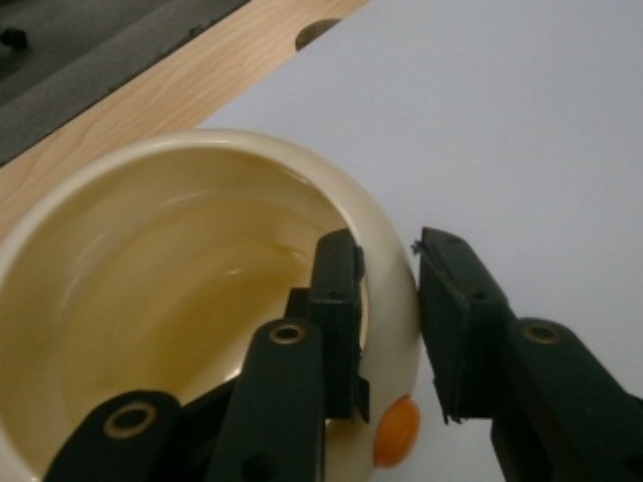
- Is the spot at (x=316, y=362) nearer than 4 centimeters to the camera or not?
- No.
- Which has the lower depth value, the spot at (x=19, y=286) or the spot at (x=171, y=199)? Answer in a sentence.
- Measured from the camera, the closer of the spot at (x=19, y=286) and the spot at (x=171, y=199) is the spot at (x=19, y=286).
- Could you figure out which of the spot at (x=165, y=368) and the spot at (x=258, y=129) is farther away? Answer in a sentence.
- Between the spot at (x=165, y=368) and the spot at (x=258, y=129), the object deeper in the scene is the spot at (x=258, y=129).
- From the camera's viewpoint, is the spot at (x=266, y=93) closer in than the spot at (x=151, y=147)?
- No.
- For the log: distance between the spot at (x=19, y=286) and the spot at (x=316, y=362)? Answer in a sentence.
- A string stretched from the spot at (x=19, y=286) to the spot at (x=316, y=362) would measure 9.5 centimeters.
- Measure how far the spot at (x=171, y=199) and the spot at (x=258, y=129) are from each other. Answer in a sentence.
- As the crow flies, the spot at (x=171, y=199) to the spot at (x=258, y=129) is 11.7 centimeters.
